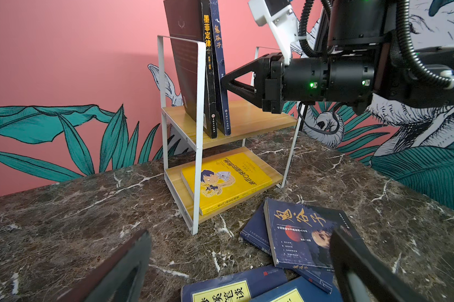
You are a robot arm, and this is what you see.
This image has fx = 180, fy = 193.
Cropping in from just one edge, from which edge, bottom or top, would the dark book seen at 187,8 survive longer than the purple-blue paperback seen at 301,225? bottom
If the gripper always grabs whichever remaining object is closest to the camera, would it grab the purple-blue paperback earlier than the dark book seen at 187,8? no
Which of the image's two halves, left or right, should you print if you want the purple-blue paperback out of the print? left
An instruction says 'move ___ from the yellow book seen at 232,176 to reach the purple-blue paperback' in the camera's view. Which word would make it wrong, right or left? left
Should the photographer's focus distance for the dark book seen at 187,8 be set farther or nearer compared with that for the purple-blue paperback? nearer
